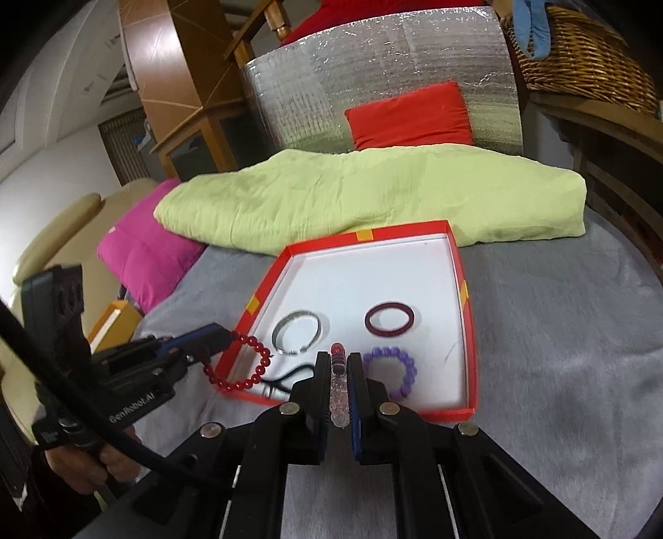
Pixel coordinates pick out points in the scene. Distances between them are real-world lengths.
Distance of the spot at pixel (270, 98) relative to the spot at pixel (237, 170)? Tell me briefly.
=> Around 33.1 centimeters.
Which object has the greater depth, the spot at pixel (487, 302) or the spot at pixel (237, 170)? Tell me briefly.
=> The spot at pixel (237, 170) is the more distant one.
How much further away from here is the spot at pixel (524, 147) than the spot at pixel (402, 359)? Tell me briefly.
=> By about 36.8 centimeters.
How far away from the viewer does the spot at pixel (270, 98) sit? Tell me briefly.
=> Close to 77.7 centimeters.
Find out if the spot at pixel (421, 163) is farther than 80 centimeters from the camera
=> no
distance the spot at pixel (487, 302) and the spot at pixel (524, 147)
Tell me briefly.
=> roughly 78.2 centimeters
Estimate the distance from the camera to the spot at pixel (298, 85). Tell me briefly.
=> 71.8 centimeters or so.
